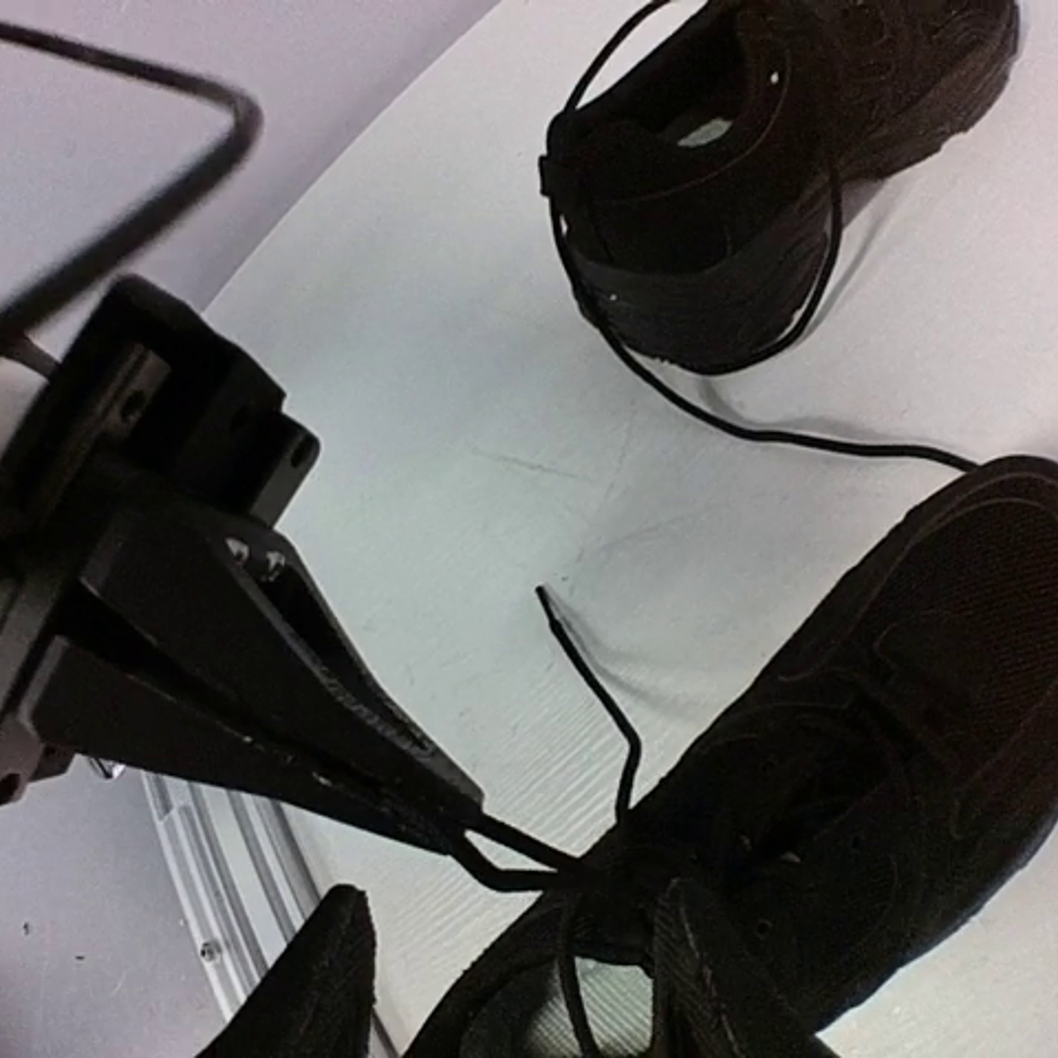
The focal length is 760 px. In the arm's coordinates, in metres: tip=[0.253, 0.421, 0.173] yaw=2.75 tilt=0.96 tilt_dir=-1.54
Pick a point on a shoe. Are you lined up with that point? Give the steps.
Shoe: pixel (895, 761)
Going straight down, the gripper lands at: (707, 867)
Gap right in the image ≈ 0.043 m
Gap up in the image ≈ 0.021 m
Image right, in the arm's axes = (cos(yaw), sin(yaw)) = (cos(2.75), sin(2.75)) = (-0.924, 0.382)
Image up, in the arm's axes = (-sin(yaw), cos(yaw)) = (-0.382, -0.924)
Move = gap right × image right + gap up × image up = 0.043 × (-0.924, 0.382) + 0.021 × (-0.382, -0.924) = (-0.048, -0.003) m
Target = tip + move = (0.253, 0.421) + (-0.048, -0.003) = (0.205, 0.418) m
Length of the move = √((-0.048)² + (-0.003)²) = 0.048 m
Lined up (within 0.02 m)? 0.048 ≥ 0.02, so no
